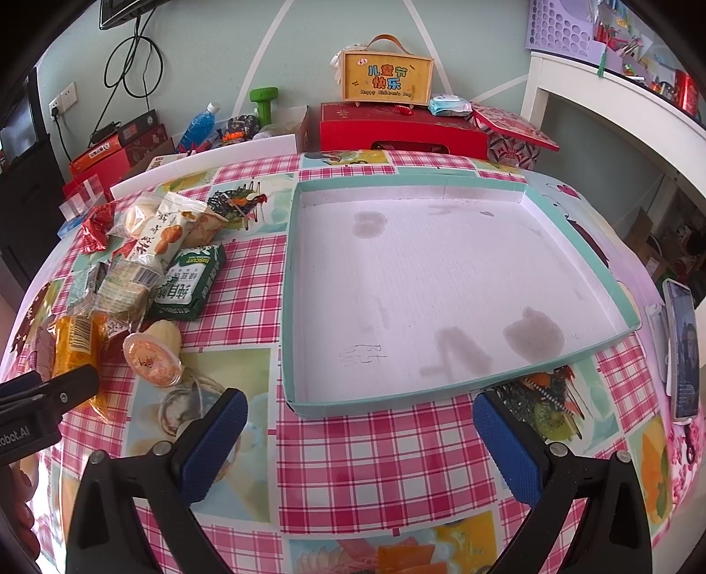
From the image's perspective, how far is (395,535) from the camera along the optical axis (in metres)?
0.110

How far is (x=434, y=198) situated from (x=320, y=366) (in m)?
0.240

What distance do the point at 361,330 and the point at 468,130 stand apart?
0.495 meters

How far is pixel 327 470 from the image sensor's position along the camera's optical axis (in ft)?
0.443

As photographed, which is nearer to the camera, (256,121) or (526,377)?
(526,377)

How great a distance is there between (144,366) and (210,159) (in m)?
0.384

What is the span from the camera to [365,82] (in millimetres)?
451

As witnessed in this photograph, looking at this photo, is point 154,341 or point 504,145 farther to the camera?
point 504,145

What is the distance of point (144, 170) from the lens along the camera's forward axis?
1.469 feet

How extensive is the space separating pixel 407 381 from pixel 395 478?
0.200 ft

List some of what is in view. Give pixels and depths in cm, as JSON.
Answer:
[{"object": "green dumbbell", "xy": [264, 104], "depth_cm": 50.0}, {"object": "teal-rimmed tray", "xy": [441, 391], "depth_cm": 13.0}]

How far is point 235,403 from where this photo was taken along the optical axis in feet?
0.299

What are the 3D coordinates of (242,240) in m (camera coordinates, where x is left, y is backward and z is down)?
(0.119, -0.259, -0.074)

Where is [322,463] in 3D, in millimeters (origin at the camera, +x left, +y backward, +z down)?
(20, -137, 87)

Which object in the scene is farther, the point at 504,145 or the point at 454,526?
the point at 504,145

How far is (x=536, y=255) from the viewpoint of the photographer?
23.8 centimetres

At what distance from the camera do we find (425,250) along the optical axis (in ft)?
0.780

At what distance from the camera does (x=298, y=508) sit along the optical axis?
12.0 cm
